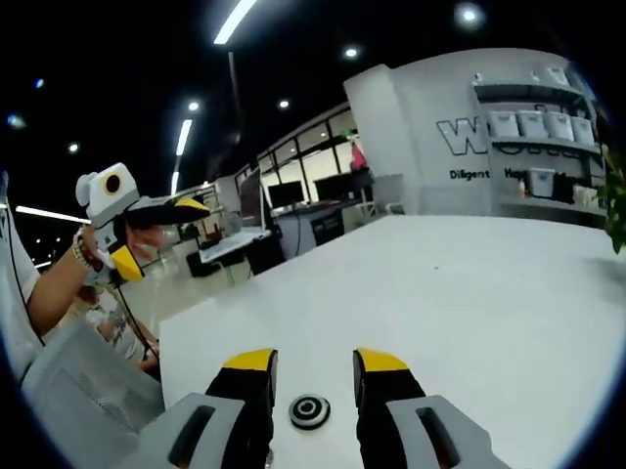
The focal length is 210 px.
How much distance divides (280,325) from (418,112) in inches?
96.07

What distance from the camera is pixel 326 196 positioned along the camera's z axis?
332.2 centimetres

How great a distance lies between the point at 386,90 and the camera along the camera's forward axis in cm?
175.5

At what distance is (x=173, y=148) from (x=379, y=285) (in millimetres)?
3981

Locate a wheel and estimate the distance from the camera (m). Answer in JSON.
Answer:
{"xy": [310, 411], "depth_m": 0.164}

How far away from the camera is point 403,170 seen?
2035 millimetres

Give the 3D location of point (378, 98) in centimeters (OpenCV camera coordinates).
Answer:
(73.4, -176.2, 187.7)

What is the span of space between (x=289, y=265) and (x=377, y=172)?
201.7cm

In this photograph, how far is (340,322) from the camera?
1.108 ft

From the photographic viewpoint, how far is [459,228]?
2.130ft

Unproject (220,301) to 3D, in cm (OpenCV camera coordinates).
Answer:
(-26.1, 14.7, 51.6)

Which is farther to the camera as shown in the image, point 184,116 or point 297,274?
point 184,116

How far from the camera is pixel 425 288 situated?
36.7cm

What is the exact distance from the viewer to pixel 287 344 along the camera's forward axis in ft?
1.019

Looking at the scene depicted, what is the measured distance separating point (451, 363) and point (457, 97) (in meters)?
2.548

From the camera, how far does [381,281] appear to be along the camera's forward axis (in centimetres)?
44.3

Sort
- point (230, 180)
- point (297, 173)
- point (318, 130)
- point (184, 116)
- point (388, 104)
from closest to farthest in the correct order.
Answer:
point (388, 104) < point (184, 116) < point (318, 130) < point (297, 173) < point (230, 180)

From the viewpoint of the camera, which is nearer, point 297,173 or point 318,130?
point 318,130
